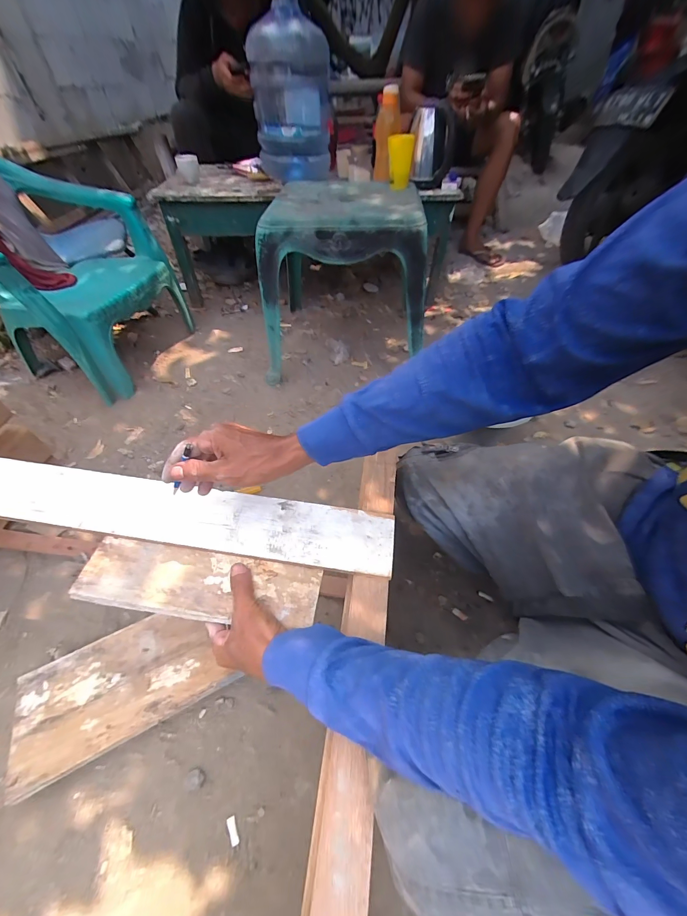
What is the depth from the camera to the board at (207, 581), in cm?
43.3
